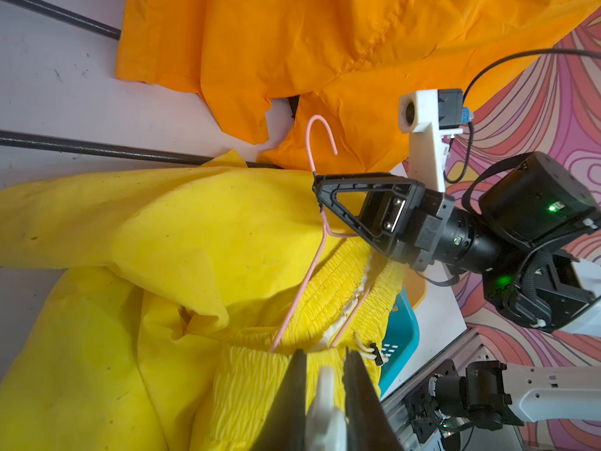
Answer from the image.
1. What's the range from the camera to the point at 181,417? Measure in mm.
187
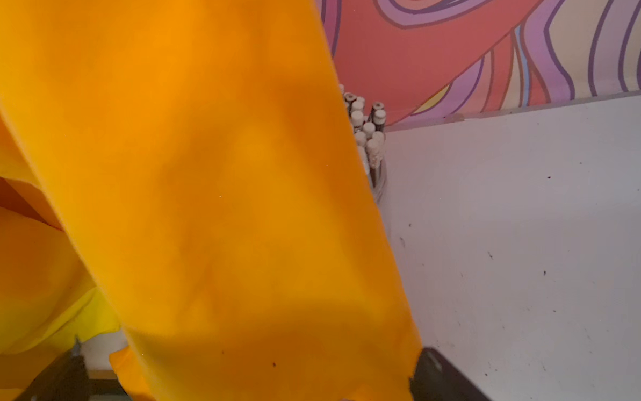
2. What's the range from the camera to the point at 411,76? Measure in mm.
477
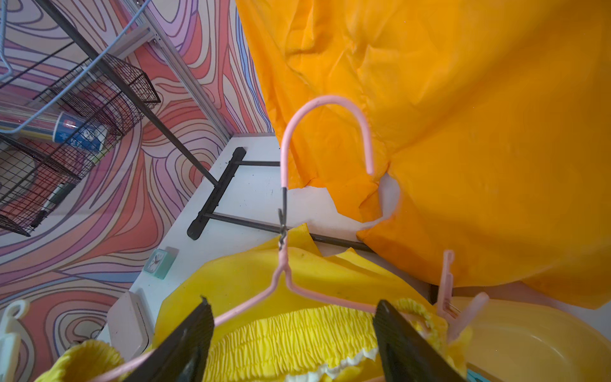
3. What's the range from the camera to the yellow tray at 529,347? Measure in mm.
263
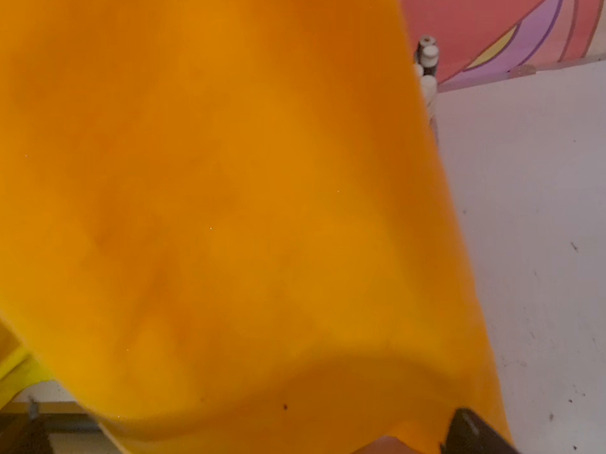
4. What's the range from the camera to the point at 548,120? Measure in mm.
395
